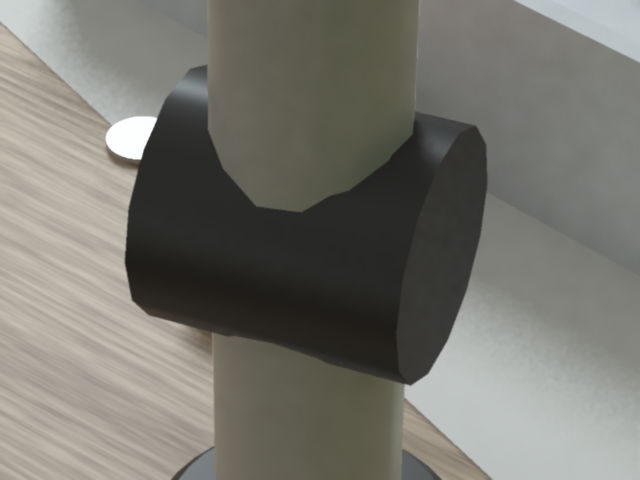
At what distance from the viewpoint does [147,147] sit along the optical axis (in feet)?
1.979

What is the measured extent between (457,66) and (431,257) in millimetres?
238

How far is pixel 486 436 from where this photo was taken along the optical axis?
757mm

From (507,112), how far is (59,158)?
14.8 centimetres

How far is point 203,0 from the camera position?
2.987 feet

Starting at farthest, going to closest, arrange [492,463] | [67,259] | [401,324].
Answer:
[67,259], [492,463], [401,324]

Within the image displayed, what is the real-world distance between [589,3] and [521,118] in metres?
0.125

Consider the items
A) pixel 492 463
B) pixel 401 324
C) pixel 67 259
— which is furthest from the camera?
pixel 67 259

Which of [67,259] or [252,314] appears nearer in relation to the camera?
[252,314]

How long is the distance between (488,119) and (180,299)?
243 mm

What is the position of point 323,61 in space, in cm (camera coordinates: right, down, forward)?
(0.1, -3.8, 56.9)

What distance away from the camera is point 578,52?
791 mm

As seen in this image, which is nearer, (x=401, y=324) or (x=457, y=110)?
(x=401, y=324)

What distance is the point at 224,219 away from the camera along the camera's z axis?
597 mm

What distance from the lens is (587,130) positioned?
2.636 feet

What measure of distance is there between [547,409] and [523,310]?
1.79 inches

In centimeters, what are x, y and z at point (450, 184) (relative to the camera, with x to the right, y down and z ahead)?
(3.0, -1.3, 60.3)

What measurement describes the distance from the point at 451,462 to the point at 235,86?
20.2cm

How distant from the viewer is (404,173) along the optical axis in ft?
1.935

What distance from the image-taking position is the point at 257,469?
2.111 ft

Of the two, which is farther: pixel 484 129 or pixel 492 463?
pixel 484 129

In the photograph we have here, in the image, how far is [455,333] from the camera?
2.603 ft

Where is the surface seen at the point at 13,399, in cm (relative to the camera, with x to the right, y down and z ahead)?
(-8.9, 4.6, 76.9)
